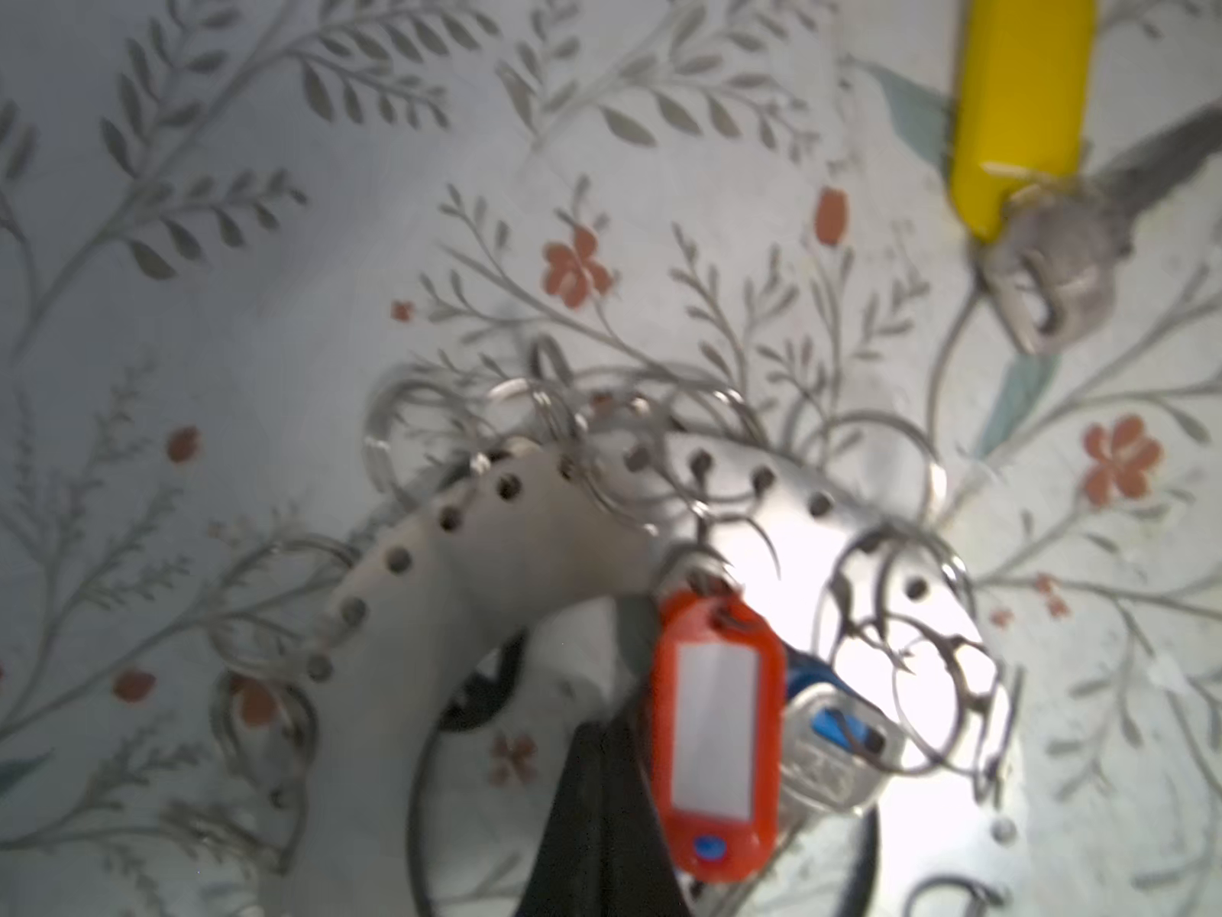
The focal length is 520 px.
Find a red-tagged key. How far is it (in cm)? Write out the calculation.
Pixel: (718, 685)
Opposite edges: (652, 736), (780, 736)
Apparent span = 780 - 652 = 128 px
Actual span ≈ 2.2 cm
Distance from the camera = focal length * actual span / apparent span = 520 * 2.2 / 128 = 8.9 cm
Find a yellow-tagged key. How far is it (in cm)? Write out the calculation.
Pixel: (1029, 40)
Opposite edges: (958, 110), (1080, 125)
Apparent span = sqrt((1080 - 958)^2 + (125 - 110)^2) = 123 px
Actual span ≈ 2.1 cm
Distance from the camera = focal length * actual span / apparent span = 520 * 2.1 / 123 = 8.9 cm
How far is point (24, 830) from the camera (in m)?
0.10
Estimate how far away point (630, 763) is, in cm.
8.1
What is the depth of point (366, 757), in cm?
9.9
